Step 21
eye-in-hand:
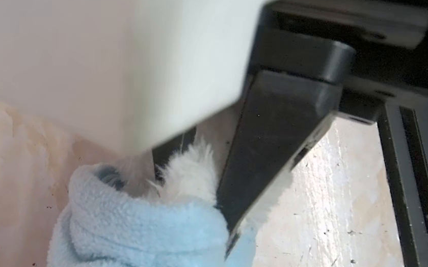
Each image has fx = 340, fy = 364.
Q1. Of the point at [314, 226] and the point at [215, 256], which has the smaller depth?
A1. the point at [215, 256]

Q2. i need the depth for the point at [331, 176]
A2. 10.5 in

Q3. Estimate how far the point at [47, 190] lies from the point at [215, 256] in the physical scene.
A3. 7.9 in

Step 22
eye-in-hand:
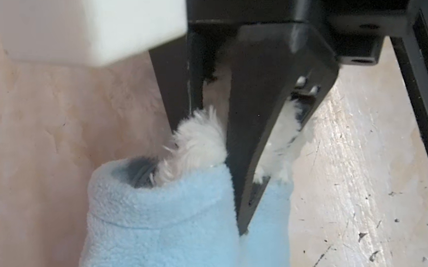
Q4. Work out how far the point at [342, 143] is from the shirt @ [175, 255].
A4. 8.2 in

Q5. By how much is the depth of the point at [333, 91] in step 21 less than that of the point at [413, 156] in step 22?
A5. 7.4 in

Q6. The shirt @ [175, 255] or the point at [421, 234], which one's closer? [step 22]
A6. the shirt @ [175, 255]

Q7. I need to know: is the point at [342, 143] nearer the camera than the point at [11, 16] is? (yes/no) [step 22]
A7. no

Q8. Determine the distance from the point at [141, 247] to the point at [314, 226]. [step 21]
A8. 7.4 in

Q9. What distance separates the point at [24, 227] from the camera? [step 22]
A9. 10.5 in

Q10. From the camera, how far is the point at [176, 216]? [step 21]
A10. 3.5 in

